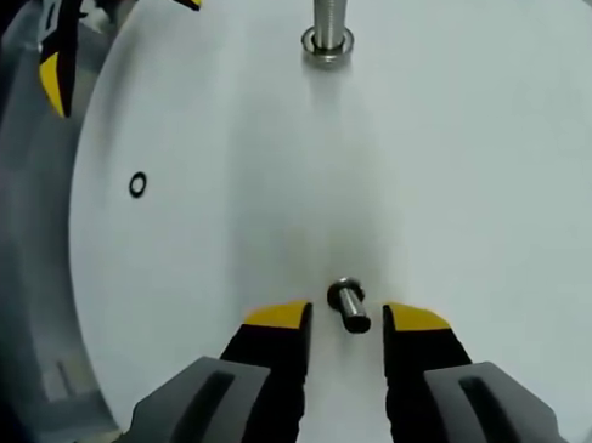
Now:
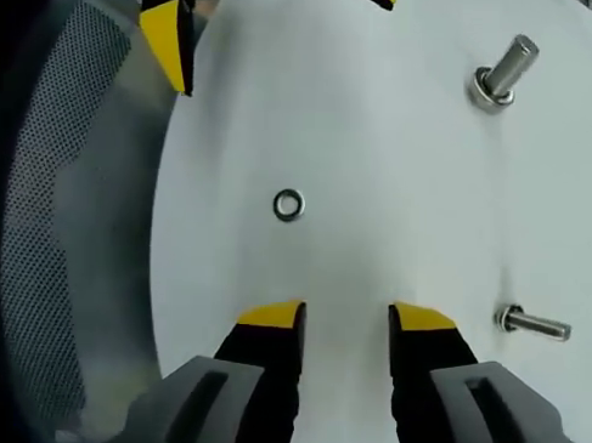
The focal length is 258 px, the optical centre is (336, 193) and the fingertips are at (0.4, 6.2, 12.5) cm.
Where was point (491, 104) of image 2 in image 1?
[325, 61]
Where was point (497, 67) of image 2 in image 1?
[316, 21]
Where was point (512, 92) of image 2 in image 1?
[345, 42]
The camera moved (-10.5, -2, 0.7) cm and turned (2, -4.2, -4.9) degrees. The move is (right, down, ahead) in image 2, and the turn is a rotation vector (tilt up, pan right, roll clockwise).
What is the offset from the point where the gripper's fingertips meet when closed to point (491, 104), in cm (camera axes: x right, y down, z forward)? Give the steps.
Same point in image 1: (325, 61)
Lens distortion: too large to triangulate
Depth by eye ≈ 15.3 cm
Right of the camera ≈ 11.1 cm
Down from the camera ≈ -6.4 cm
From the fingertips = (right, down, depth) − fingertips = (11.1, -6.4, 15.3) − (0.4, 6.2, 12.5) = (10.7, -12.6, 2.8) cm
Is that point where the fingertips would close? no
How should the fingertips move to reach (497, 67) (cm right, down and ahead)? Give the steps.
Same point in image 1: (316, 21)
Lens distortion: too large to triangulate
Depth by eye ≈ 13.2 cm
Right of the camera ≈ 10.7 cm
Down from the camera ≈ -8.4 cm
From the fingertips = (right, down, depth) − fingertips = (10.7, -8.4, 13.2) − (0.4, 6.2, 12.5) = (10.3, -14.6, 0.7) cm
Is that point where the fingertips would close? no
